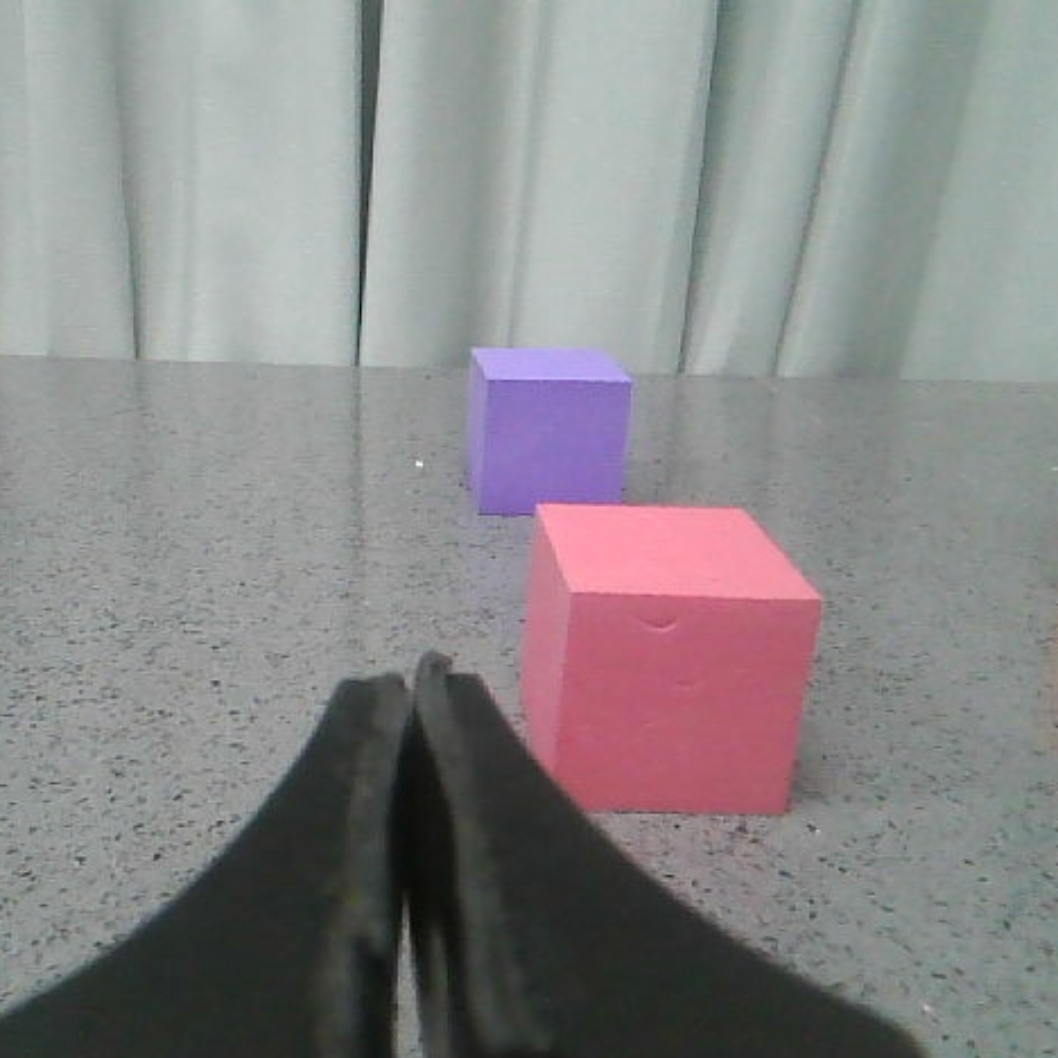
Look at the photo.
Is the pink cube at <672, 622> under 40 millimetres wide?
nope
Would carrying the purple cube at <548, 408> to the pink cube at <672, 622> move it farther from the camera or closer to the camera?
closer
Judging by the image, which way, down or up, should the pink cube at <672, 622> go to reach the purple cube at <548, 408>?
up
